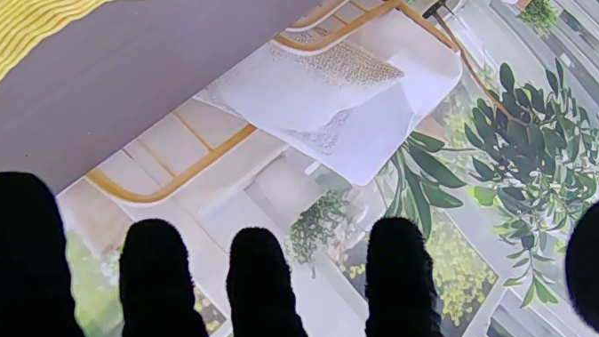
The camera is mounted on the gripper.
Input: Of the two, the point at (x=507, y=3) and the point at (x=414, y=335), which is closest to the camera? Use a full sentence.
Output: Out of the point at (x=507, y=3) and the point at (x=414, y=335), closest to the camera is the point at (x=414, y=335).
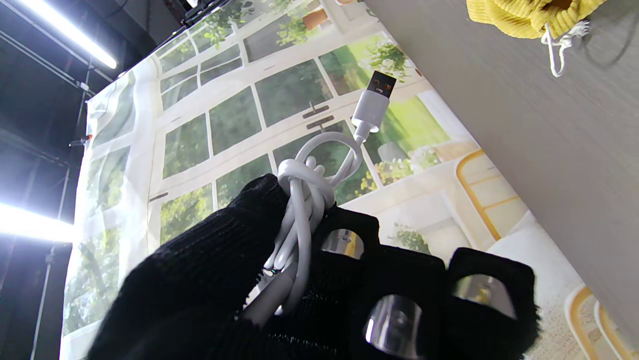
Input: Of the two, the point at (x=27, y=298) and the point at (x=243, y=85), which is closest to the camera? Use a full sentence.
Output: Out of the point at (x=27, y=298) and the point at (x=243, y=85), closest to the camera is the point at (x=243, y=85).
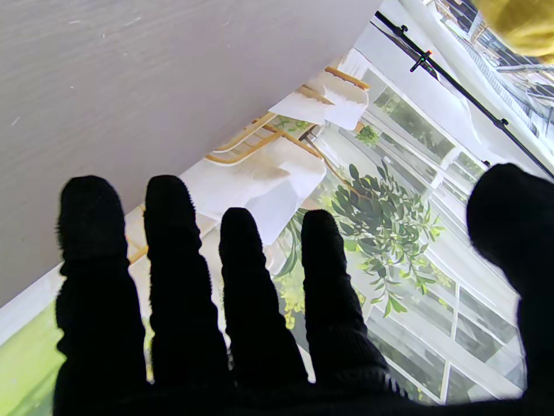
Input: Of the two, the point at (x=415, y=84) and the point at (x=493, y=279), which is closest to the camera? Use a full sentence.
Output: Out of the point at (x=415, y=84) and the point at (x=493, y=279), closest to the camera is the point at (x=493, y=279).
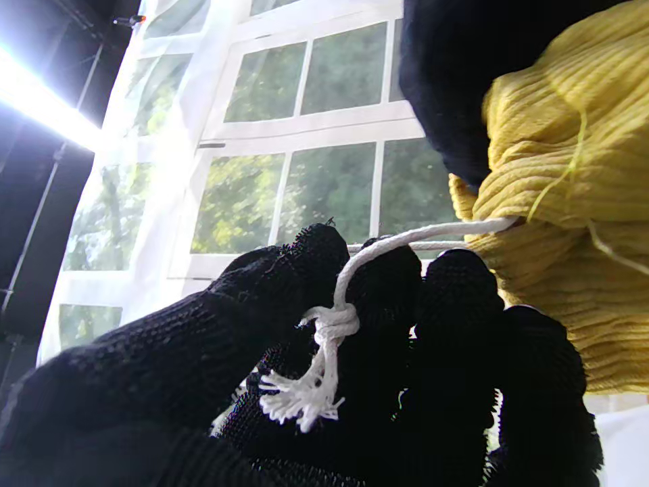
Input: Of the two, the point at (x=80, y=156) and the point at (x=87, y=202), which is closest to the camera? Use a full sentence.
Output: Out of the point at (x=80, y=156) and the point at (x=87, y=202), closest to the camera is the point at (x=87, y=202).
